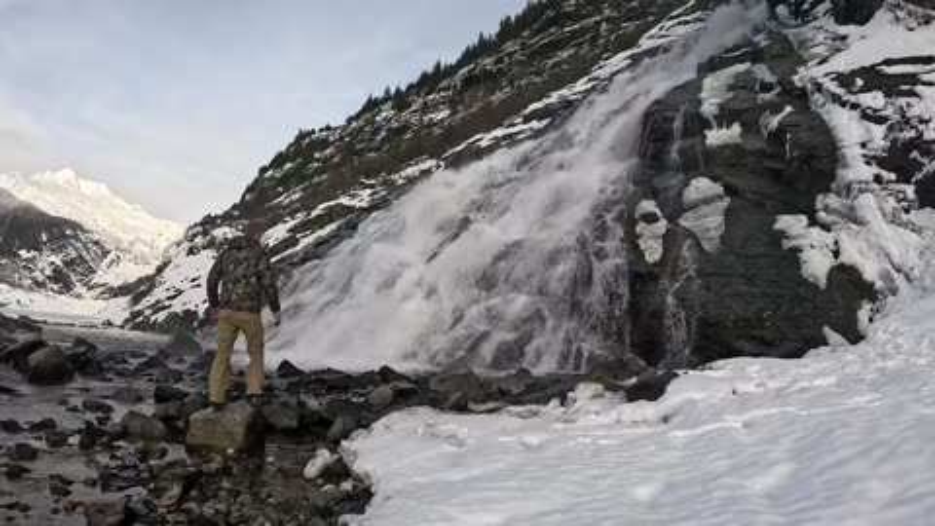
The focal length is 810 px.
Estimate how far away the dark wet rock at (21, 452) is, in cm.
857.8
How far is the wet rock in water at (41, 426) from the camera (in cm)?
1021.1
